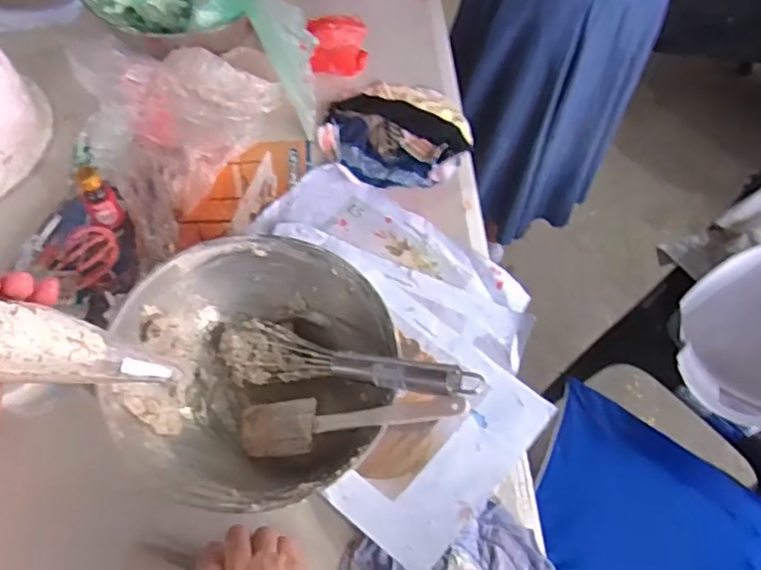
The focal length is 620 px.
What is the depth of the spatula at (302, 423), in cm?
51.9
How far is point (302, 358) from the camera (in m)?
0.505
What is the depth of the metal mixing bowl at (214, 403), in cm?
55.3
